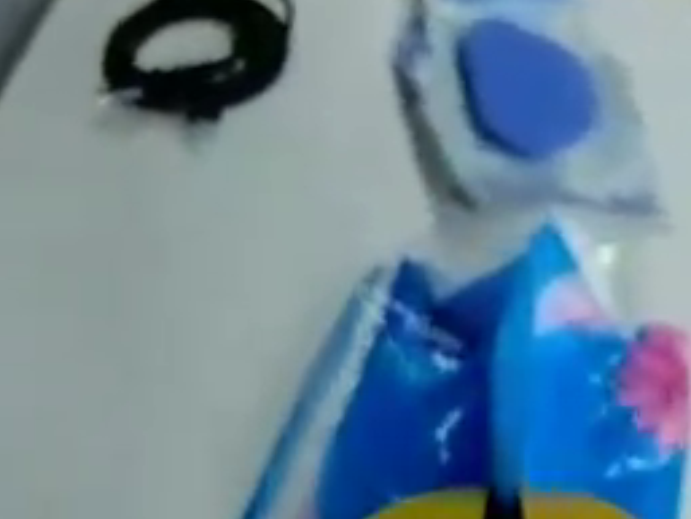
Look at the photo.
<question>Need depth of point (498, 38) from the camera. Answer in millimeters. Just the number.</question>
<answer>301</answer>
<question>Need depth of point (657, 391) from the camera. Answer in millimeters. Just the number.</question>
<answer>132</answer>
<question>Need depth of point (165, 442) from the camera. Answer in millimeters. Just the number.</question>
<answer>182</answer>
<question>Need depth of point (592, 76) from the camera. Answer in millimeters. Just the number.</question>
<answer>288</answer>
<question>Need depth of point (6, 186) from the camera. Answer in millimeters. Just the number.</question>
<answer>234</answer>
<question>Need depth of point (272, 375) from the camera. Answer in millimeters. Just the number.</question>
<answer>198</answer>
